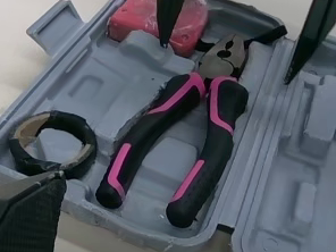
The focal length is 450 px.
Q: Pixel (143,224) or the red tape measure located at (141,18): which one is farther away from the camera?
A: I'd go with the red tape measure located at (141,18).
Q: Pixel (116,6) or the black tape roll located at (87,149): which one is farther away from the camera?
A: I'd go with pixel (116,6).
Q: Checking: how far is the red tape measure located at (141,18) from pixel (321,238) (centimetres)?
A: My estimate is 17.9 centimetres.
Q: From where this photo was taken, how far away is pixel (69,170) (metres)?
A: The depth is 0.218 metres.
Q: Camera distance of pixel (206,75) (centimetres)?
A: That's 27.0 centimetres.
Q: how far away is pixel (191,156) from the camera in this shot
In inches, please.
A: Maybe 9.6 inches.
